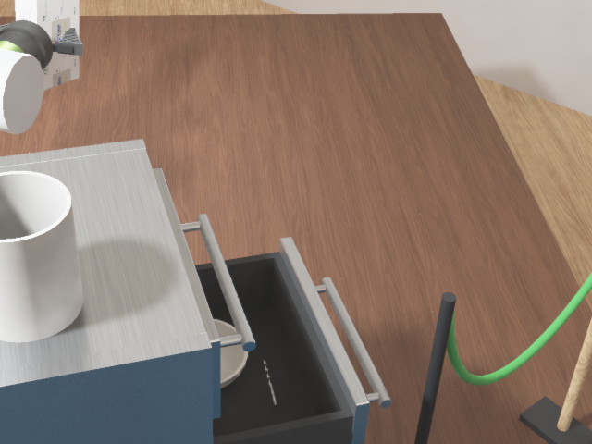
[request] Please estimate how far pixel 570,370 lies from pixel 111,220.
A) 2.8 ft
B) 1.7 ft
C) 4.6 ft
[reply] A)
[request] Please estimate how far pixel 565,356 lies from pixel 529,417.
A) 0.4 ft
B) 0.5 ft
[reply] B)
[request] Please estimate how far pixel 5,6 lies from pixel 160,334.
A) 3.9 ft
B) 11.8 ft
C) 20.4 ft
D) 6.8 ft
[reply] B)
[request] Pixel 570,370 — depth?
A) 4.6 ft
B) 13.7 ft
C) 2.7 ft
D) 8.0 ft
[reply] A)
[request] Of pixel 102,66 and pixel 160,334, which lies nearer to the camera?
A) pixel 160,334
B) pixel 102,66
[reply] A)
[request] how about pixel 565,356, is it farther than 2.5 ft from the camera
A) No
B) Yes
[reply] B)
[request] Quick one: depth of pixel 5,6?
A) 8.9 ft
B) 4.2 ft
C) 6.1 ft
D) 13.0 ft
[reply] D)
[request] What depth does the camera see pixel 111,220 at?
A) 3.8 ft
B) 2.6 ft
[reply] B)
